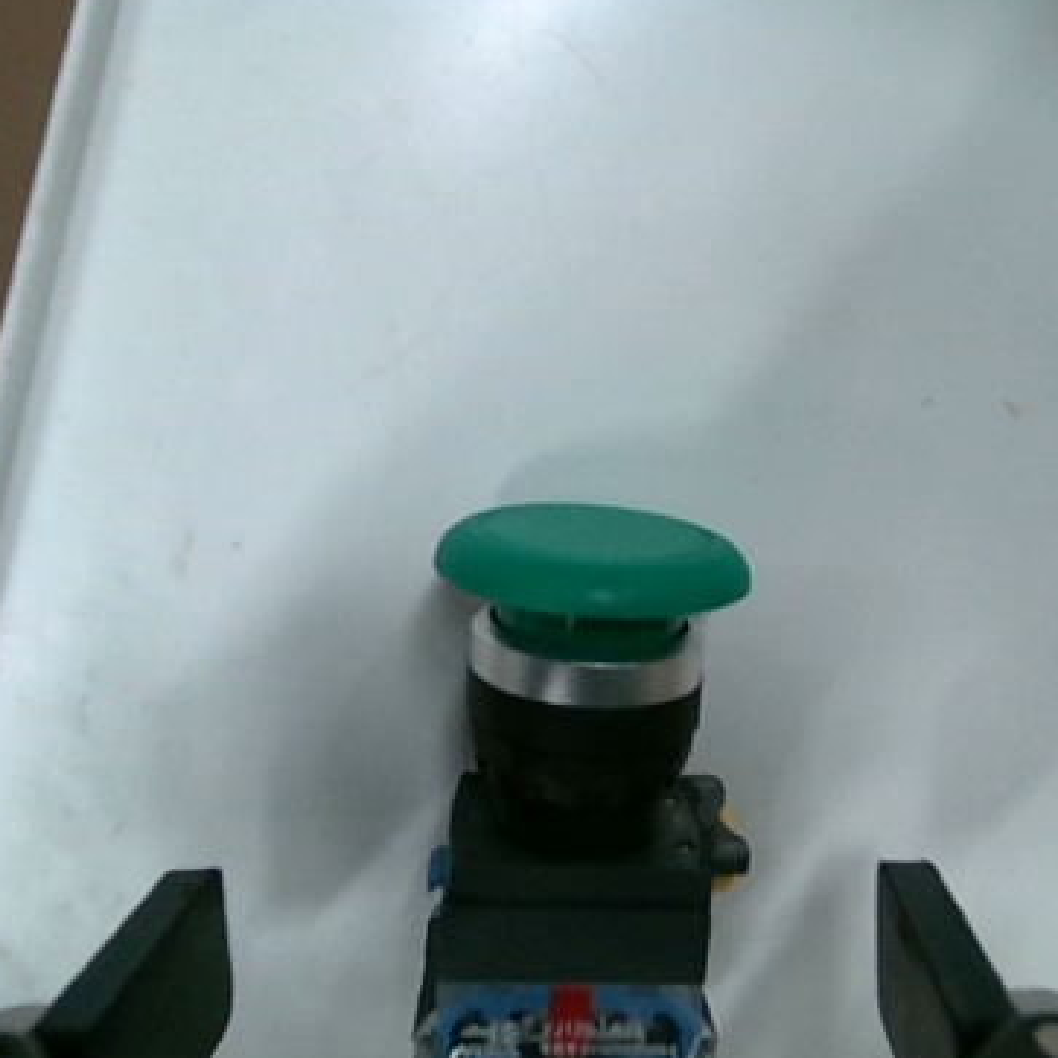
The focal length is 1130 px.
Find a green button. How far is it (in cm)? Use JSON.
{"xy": [590, 581], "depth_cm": 15.2}
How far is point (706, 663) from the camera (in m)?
0.20
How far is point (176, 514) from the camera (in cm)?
19.5
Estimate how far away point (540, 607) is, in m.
0.15
